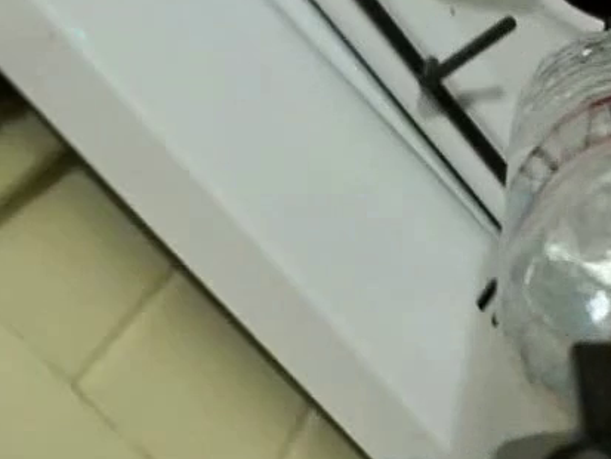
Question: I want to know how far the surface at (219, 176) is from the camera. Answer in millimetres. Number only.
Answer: 414

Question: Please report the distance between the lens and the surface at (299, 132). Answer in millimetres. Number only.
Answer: 449

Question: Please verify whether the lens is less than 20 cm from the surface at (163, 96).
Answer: no

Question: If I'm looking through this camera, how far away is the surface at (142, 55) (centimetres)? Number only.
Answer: 41.5

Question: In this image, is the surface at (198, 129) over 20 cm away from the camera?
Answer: yes

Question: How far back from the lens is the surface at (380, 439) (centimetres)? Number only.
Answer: 43.7

